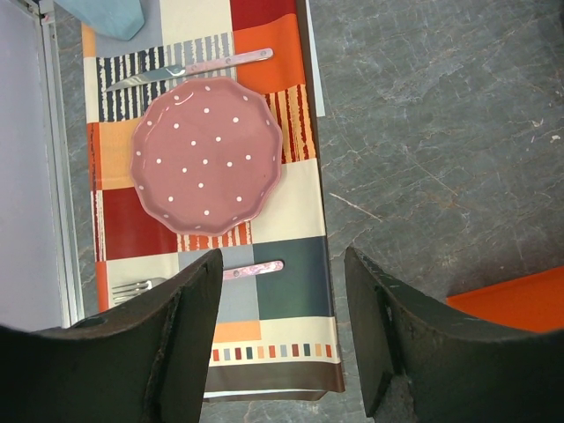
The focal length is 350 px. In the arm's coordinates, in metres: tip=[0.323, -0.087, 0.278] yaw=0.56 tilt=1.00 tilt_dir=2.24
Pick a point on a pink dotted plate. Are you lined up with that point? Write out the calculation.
Pink dotted plate: pixel (206, 163)
Going straight down, the gripper lands at: (323, 253)
Gap right in the picture ≈ -0.141 m
Gap up in the picture ≈ 0.112 m
Picture right, in the arm's axes = (cos(yaw), sin(yaw)) = (cos(0.56), sin(0.56)) = (0.847, 0.531)
Picture up, in the arm's axes = (-sin(yaw), cos(yaw)) = (-0.531, 0.847)
Move = gap right · picture right + gap up · picture up = -0.141 · (0.847, 0.531) + 0.112 · (-0.531, 0.847) = (-0.179, 0.020) m
New position = tip + move = (0.323, -0.087) + (-0.179, 0.020) = (0.144, -0.067) m
Distance to move = √((-0.179)² + 0.020²) = 0.180 m
Lined up (within 0.02 m)? 0.180 ≥ 0.02, so no
